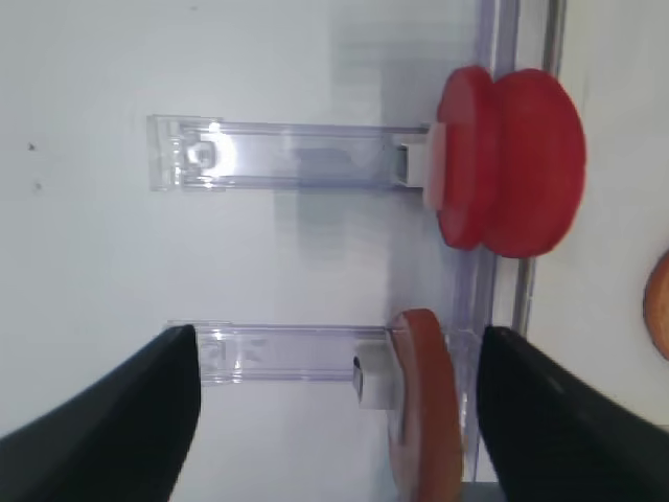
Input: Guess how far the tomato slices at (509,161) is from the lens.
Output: 8.3 in
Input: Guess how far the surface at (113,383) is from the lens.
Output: 3.5 in
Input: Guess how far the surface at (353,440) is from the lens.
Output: 12.4 in
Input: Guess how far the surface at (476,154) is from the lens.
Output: 7.8 in
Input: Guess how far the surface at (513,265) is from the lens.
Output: 11.5 in
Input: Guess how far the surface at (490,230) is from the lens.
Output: 8.8 in
